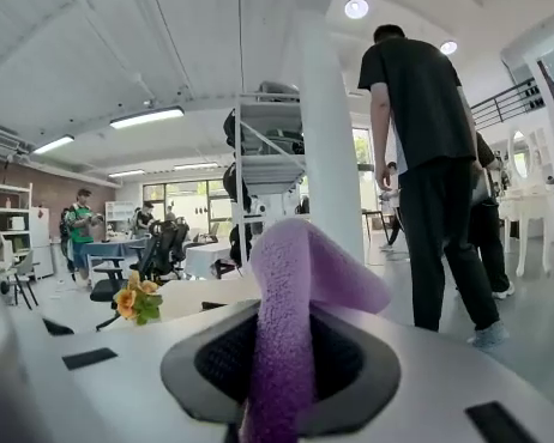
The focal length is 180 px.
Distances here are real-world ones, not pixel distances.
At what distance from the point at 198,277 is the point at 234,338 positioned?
249.0 centimetres

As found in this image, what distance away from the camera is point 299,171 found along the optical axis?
63.85 inches

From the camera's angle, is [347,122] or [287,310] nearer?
[287,310]

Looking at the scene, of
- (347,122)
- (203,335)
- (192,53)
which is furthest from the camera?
(192,53)

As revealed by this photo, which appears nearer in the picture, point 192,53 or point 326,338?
point 326,338

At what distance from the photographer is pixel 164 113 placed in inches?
78.45

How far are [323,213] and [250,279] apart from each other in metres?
0.516

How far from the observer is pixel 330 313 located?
0.083 m

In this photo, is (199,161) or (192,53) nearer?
(192,53)

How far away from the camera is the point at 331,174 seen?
0.956m

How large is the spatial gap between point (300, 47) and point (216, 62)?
4.348 ft

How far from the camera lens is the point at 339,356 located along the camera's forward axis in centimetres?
6.8

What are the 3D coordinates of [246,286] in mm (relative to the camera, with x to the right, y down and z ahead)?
(-122, 260, 701)

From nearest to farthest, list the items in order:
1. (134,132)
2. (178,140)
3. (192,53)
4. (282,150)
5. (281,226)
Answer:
(281,226) → (282,150) → (192,53) → (134,132) → (178,140)

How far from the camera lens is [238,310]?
0.089 metres

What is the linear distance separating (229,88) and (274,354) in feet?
9.632

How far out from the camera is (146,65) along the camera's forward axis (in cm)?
144.6

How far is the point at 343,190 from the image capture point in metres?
0.954

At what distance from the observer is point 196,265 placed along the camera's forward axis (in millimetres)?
2280

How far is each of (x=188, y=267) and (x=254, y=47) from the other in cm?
284.5

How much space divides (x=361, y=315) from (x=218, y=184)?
187.58 inches

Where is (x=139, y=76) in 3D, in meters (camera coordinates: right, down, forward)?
(-1.495, -1.523, 1.338)

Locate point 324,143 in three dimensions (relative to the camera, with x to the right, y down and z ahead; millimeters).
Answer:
(265, -443, 948)
